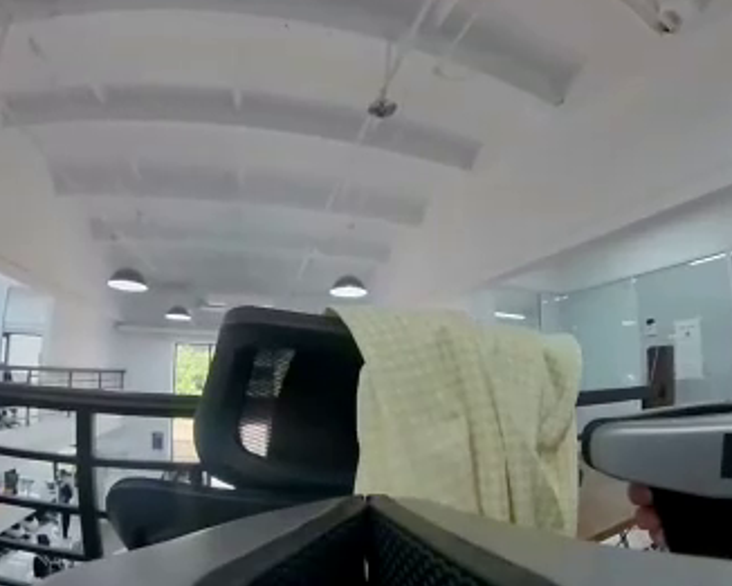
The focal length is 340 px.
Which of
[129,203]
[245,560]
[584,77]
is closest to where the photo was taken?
[245,560]

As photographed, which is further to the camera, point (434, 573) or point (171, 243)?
point (171, 243)

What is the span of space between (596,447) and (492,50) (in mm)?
3224

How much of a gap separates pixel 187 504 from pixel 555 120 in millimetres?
3726

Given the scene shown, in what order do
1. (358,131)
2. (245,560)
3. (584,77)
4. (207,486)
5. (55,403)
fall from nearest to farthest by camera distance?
(245,560) → (207,486) → (55,403) → (584,77) → (358,131)

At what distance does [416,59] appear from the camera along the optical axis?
8.490ft

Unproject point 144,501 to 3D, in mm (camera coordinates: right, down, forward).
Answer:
(-193, 177, 229)

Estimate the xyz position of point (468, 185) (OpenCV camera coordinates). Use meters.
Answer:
(1.264, -1.357, 4.090)

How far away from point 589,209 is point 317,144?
2831 mm

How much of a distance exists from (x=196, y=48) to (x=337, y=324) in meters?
3.39

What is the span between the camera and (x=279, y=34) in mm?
2394

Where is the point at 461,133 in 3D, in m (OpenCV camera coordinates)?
(1.030, -1.750, 3.501)

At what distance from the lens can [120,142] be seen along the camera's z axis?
3.28 metres

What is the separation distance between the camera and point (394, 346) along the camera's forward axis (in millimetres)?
158

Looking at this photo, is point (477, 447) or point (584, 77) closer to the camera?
point (477, 447)

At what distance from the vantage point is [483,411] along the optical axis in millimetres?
151

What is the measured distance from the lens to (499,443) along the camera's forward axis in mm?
146

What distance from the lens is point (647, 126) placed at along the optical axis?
2.04 metres

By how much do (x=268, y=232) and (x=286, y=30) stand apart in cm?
324.0

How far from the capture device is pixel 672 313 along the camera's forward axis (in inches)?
122.87

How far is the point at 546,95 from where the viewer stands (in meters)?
2.64

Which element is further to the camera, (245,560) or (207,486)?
(207,486)

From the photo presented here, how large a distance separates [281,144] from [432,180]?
6.283ft
